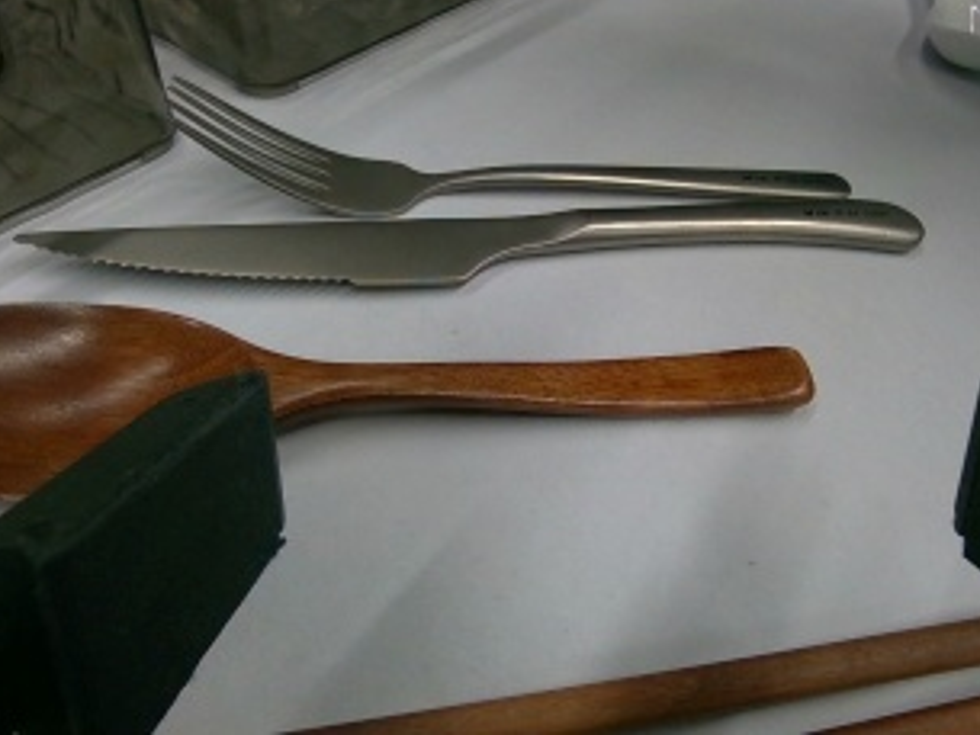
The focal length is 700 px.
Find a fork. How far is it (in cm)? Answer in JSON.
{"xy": [348, 184], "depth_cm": 18.2}
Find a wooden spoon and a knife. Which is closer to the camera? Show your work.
Wooden spoon: at (14, 383), depth ≈ 11.9 cm
Knife: at (425, 251), depth ≈ 17.0 cm
Compare the depths: 11.9 < 17.0
Closer: wooden spoon
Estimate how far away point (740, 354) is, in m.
0.159
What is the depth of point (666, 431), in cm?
15.0
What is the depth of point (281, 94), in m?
0.207
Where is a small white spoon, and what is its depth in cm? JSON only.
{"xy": [968, 36], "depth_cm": 27.2}
